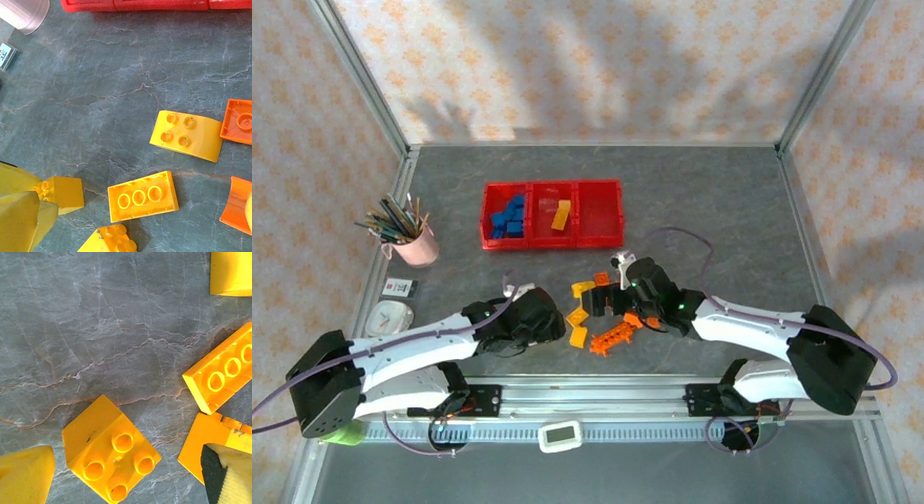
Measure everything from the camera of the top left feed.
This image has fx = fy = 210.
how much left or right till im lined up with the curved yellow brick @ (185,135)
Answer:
right by 34 millimeters
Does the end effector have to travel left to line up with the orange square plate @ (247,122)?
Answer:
no
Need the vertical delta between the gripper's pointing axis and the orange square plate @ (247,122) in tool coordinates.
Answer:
up by 7 millimeters
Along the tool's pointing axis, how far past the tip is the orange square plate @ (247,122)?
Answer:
around 71 millimeters
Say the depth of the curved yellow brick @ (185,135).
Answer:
around 164 millimeters
